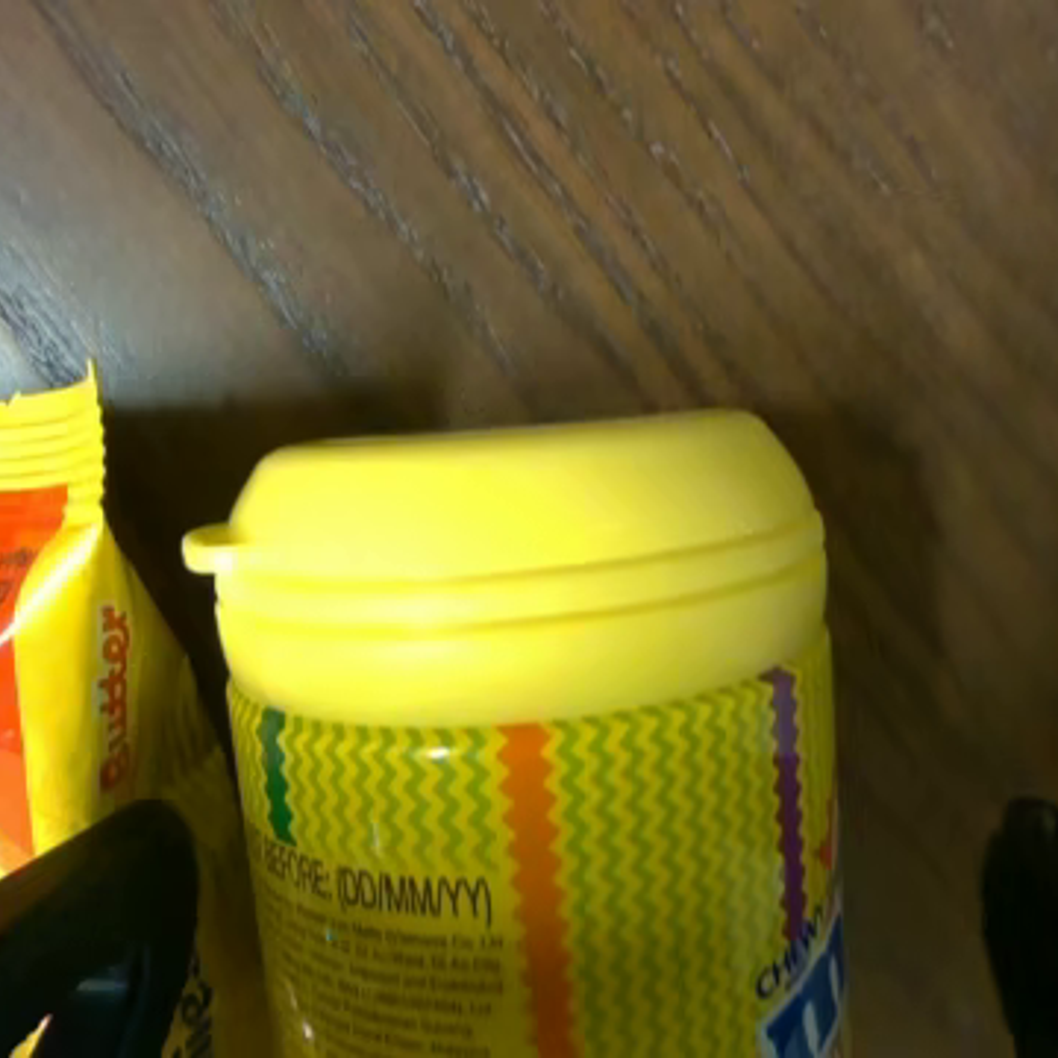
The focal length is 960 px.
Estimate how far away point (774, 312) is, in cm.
12.2
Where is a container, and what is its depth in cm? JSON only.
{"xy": [521, 630], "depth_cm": 6.8}
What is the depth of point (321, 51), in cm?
11.5
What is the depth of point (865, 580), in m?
0.127
